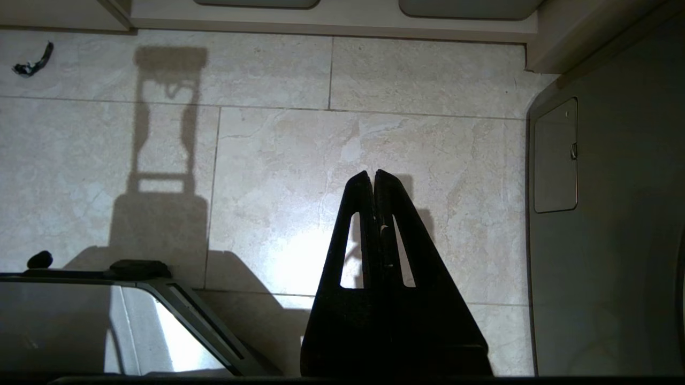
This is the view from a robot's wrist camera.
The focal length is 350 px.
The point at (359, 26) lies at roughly 57.4 centimeters from the camera.
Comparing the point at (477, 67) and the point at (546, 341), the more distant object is the point at (477, 67).
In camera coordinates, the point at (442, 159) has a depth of 58.3 centimeters.
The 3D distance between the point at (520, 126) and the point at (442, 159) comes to 14.7 centimeters.
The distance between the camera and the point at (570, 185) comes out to 46.4 centimeters.
